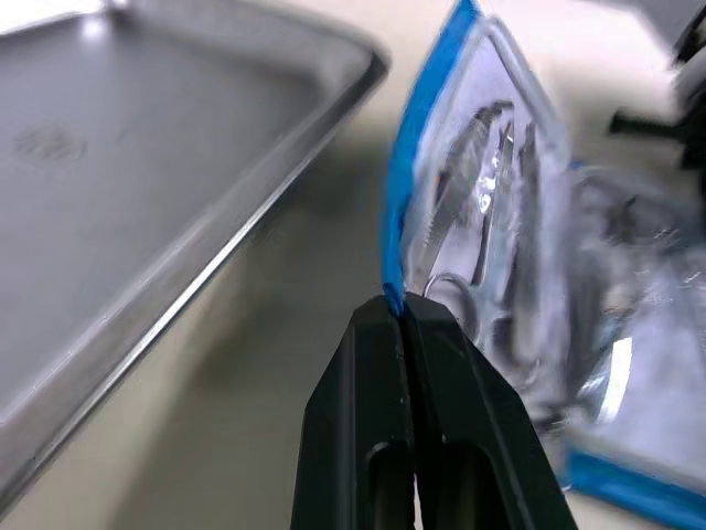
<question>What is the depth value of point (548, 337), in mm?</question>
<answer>The depth is 130 mm.</answer>
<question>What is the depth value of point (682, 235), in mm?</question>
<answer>The depth is 182 mm.</answer>
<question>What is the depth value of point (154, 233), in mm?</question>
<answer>The depth is 160 mm.</answer>
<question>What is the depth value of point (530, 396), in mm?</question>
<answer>The depth is 117 mm.</answer>
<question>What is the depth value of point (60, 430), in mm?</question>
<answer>The depth is 99 mm.</answer>
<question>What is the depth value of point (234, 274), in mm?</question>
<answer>The depth is 151 mm.</answer>
